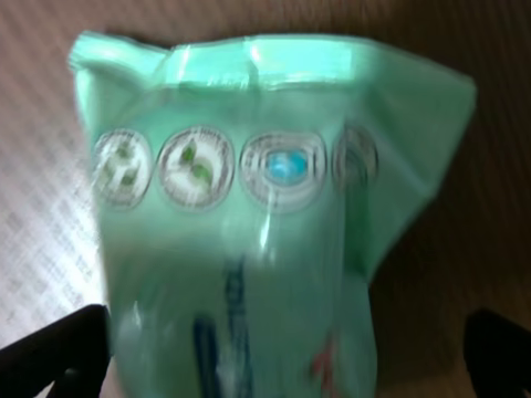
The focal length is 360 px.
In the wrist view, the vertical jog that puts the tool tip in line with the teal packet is 5 centimeters up.
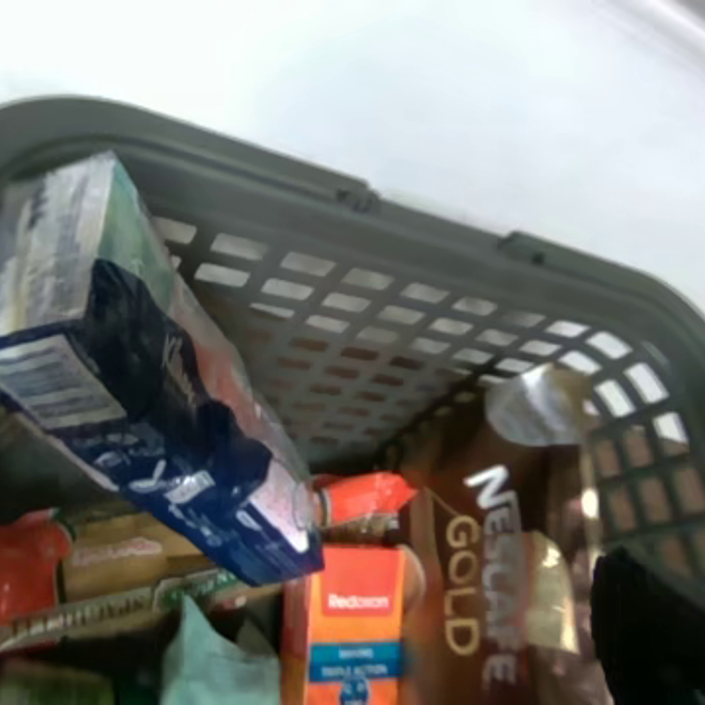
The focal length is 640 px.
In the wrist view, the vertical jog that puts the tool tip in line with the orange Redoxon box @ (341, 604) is 24 centimeters down.
